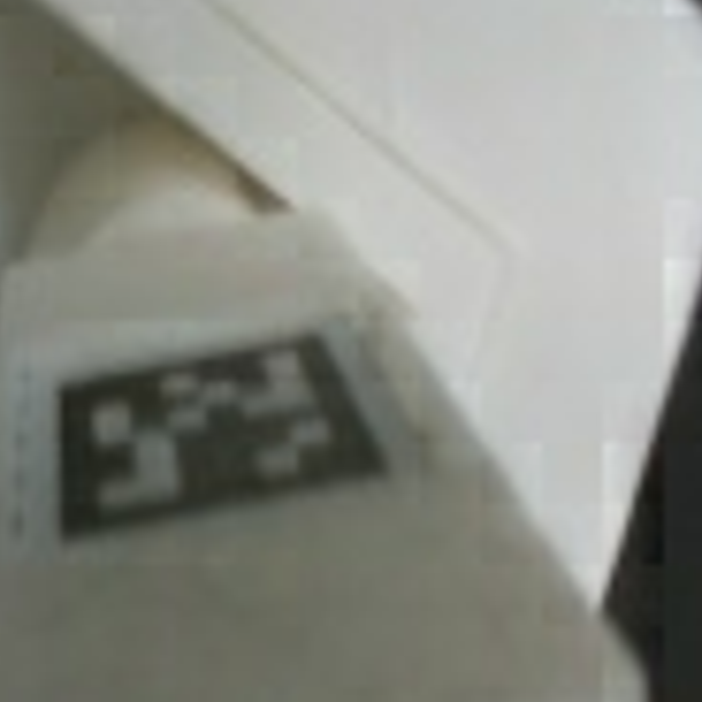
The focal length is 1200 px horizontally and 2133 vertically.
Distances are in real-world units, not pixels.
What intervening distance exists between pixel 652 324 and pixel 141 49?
2.21 inches

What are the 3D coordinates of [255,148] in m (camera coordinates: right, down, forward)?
(-0.009, -0.011, 0.118)

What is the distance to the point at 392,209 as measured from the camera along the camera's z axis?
0.400 ft

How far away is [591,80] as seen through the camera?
0.412 feet

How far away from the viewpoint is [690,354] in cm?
16.7

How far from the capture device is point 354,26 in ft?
0.387

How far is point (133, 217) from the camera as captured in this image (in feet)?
0.410

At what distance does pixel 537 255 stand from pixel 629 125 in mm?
12

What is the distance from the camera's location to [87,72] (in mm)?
138

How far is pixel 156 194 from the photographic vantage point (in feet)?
0.411

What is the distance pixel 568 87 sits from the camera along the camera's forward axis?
12.5cm

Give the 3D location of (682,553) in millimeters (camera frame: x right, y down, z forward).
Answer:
(44, 16, 171)

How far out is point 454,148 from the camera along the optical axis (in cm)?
12.3

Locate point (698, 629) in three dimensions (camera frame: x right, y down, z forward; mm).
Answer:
(47, 22, 173)
